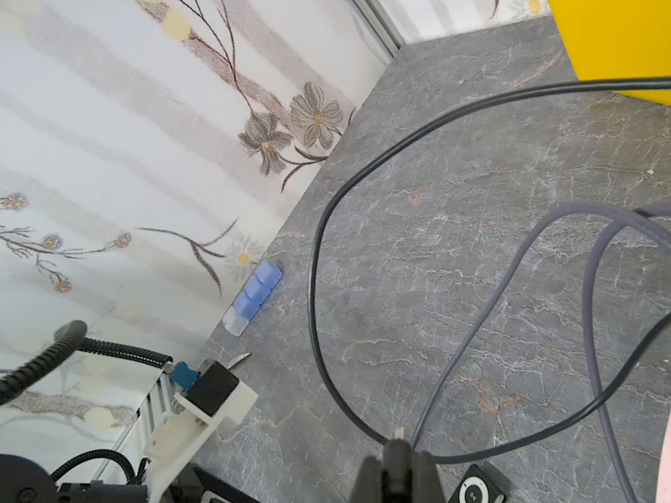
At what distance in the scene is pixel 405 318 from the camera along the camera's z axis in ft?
1.24

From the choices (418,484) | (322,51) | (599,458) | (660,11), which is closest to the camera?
(418,484)

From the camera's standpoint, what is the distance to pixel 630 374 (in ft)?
0.70

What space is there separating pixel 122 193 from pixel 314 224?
0.986 ft

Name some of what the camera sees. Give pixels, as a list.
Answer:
- black cable (312, 290)

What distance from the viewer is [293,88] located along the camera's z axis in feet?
2.34

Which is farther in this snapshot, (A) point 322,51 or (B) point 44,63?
(A) point 322,51

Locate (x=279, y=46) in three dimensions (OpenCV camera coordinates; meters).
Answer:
(-0.089, -0.328, 0.686)

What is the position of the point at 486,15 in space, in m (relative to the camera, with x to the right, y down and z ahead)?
(0.232, -0.334, 0.558)

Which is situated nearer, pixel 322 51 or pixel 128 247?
pixel 128 247

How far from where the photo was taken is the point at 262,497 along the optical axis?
1.332 feet

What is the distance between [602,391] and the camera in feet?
0.70

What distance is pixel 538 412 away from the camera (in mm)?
245

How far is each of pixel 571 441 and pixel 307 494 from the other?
25.1 cm

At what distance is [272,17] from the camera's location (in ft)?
2.19

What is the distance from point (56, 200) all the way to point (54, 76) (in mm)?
157

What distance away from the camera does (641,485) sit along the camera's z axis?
7.35 inches

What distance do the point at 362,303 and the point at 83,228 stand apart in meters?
0.46
